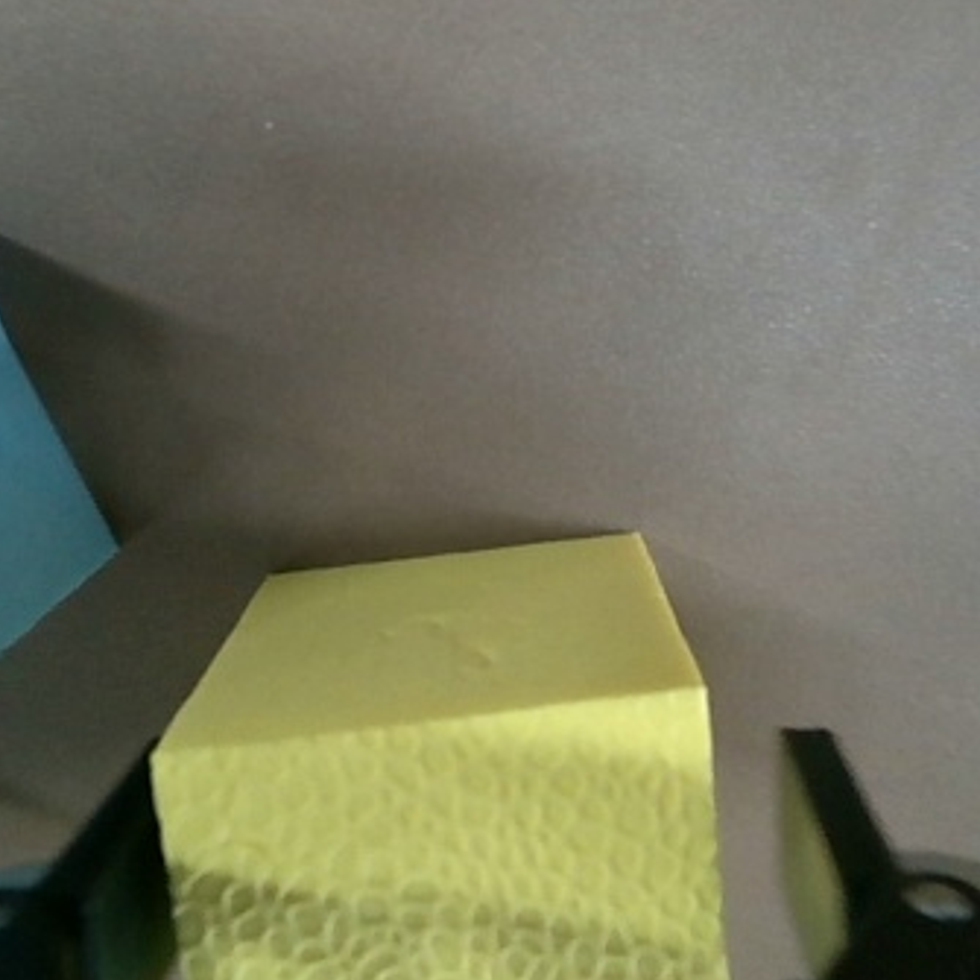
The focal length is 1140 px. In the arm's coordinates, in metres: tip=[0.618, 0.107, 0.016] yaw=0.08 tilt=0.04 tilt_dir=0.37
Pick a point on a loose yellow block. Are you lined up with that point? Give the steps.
Loose yellow block: at (449, 823)
Going straight down, the gripper lands at: (493, 767)
Error right in the image ≈ -0.004 m
Error up in the image ≈ 0.013 m (measured in the arm's xy plane; from this camera angle, the point appears below the landing spot)
Image right, in the arm's axes = (cos(yaw), sin(yaw)) = (cos(0.08), sin(0.08)) = (0.997, 0.080)
Image up, in the arm's axes = (-sin(yaw), cos(yaw)) = (-0.080, 0.997)
Move = error right × image right + error up × image up = -0.004 × (0.997, 0.080) + 0.013 × (-0.080, 0.997) = (-0.005, 0.013) m
Goal = tip + move = (0.618, 0.107) + (-0.005, 0.013) = (0.613, 0.120) m
Length of the move = √((-0.005)² + 0.013²) = 0.014 m
Lined up (within 0.02 m)? 0.014 < 0.02, so yes
